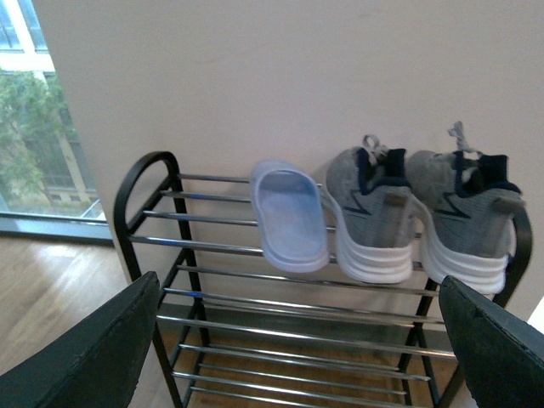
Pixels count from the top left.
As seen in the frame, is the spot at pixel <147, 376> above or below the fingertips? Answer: Below.
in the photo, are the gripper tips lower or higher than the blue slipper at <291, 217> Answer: Lower.
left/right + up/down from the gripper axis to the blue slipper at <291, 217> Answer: Right 15 millimeters, down 160 millimeters.
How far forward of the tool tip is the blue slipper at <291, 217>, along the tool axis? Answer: Approx. 298 millimeters.
